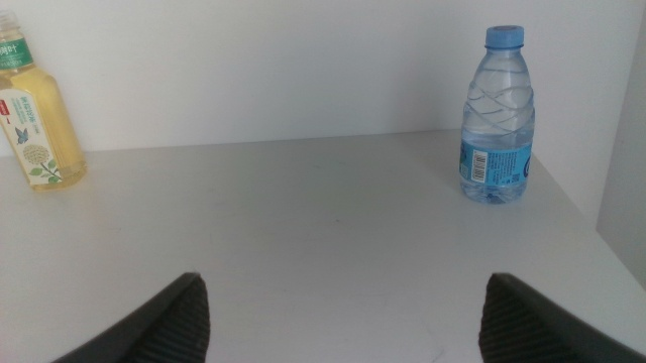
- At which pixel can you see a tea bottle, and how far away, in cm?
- column 36, row 120, 54.0 centimeters
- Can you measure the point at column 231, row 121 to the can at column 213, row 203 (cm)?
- I can't answer that: there isn't a can in the photo.
